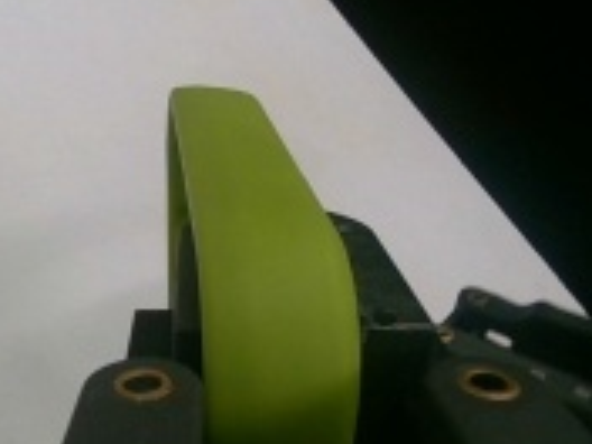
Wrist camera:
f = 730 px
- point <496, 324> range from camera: 20 centimetres
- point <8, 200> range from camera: 25 centimetres
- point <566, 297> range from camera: 49 centimetres
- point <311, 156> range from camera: 39 centimetres
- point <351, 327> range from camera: 8 centimetres
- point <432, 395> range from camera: 7 centimetres
